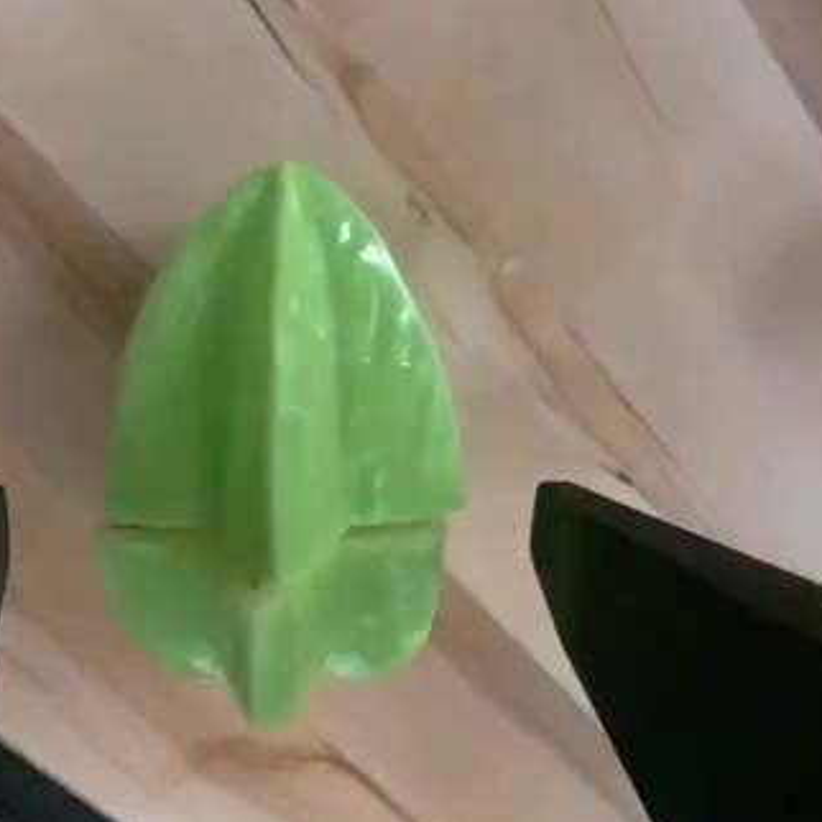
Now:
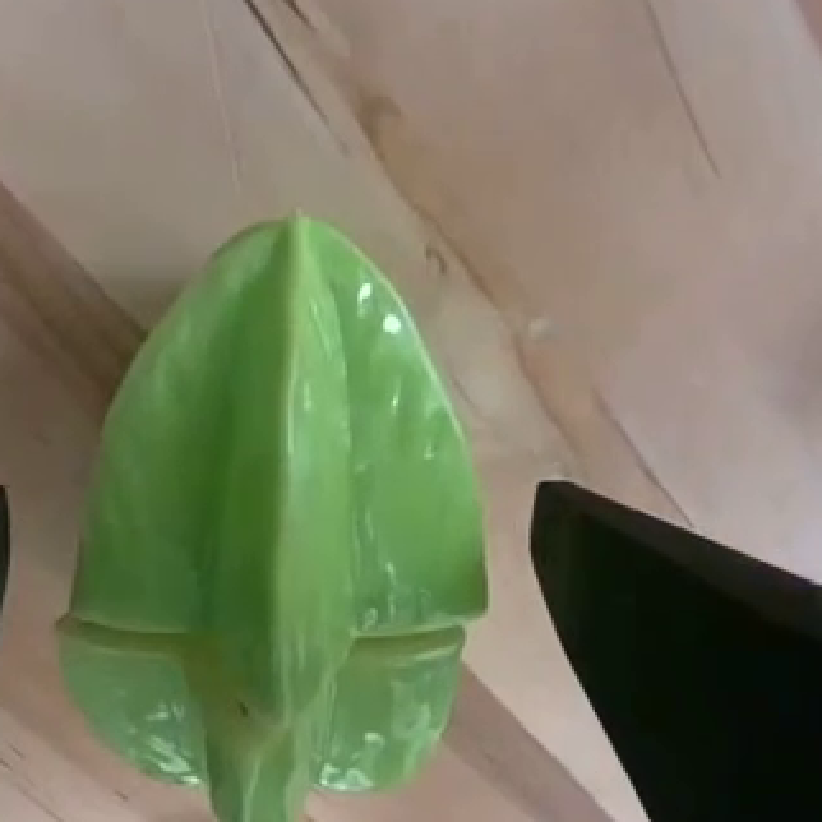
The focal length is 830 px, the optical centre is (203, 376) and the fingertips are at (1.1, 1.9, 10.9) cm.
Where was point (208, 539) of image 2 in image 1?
[216, 444]
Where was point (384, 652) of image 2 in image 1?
[371, 538]
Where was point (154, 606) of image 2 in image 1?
[173, 504]
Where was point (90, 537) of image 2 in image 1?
[116, 451]
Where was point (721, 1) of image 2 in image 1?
out of view
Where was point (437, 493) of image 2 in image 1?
[416, 395]
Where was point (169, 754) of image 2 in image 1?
[192, 635]
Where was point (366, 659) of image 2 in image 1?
[356, 544]
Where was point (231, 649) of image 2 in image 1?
[239, 541]
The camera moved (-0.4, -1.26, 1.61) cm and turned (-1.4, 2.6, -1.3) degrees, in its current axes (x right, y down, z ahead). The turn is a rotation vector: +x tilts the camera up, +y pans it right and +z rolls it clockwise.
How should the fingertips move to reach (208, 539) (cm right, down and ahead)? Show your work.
In image 1: (216, 444)
Lens distortion: small
Without the rotation = (216, 444) rotated by (1.4, -2.6, 1.3) degrees = (177, 423)
Parallax in y = 423 - 539 = -116 px
Pixels from centre = 423 - 376 = 47 px
Depth = (focal length * move down - pixels from centre * move ahead) / parallax = (830 * (-1.26) - 47 * 1.61) / (-116) = (-1045.8 - 75.67) / (-116) = -1121.47 / (-116) = 9.7 cm
Right of the camera = (x - centre x) * depth / focal length = (208 - 203) * 9.7 / 830 = 0.1 cm
Down from the camera = (y - centre y) * depth / focal length = (539 - 376) * 9.7 / 830 = 1.9 cm
Offset = (right, down, depth) - fingertips = (0.1, 1.9, 9.7) - (1.1, 1.9, 10.9) = (-1.0, 0.0, -1.2) cm
Between the fingers? yes
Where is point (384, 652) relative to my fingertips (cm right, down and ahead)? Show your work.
In image 1: (371, 538)
Lens distortion: small
Without the rotation = (371, 538) rotated by (1.4, -2.6, 1.3) degrees = (328, 519)
Parallax in y = 519 - 652 = -133 px
Pixels from centre = 519 - 376 = 143 px
Depth = (focal length * move down - pixels from centre * move ahead) / parallax = (830 * (-1.26) - 143 * 1.61) / (-133) = (-1045.8 - 230.23) / (-133) = -1276.03 / (-133) = 9.6 cm
Right of the camera = (x - centre x) * depth / focal length = (384 - 203) * 9.6 / 830 = 2.1 cm
Down from the camera = (y - centre y) * depth / focal length = (652 - 376) * 9.6 / 830 = 3.2 cm
Offset = (right, down, depth) - fingertips = (2.1, 3.2, 9.6) - (1.1, 1.9, 10.9) = (1.0, 1.3, -1.3) cm
Between the fingers? yes
